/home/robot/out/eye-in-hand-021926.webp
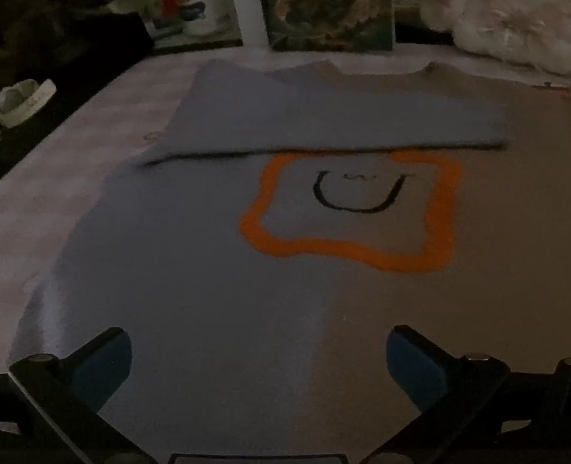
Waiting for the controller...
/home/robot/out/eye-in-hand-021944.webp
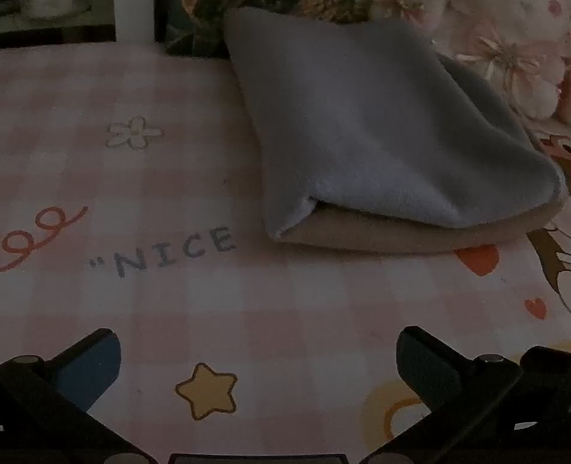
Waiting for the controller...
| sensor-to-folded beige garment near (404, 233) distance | 23 centimeters |
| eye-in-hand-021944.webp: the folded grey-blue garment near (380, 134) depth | 24 centimeters |
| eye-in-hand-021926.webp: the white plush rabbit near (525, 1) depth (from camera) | 40 centimeters |
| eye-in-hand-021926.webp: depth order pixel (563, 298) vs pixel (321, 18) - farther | Pixel (321, 18) |
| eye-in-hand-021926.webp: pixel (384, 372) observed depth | 19 centimeters |
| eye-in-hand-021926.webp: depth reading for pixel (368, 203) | 28 centimeters |
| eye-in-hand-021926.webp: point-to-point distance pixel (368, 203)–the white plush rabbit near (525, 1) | 34 centimeters |
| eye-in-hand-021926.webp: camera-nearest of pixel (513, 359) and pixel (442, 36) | Pixel (513, 359) |
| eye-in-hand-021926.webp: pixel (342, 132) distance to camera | 35 centimeters |
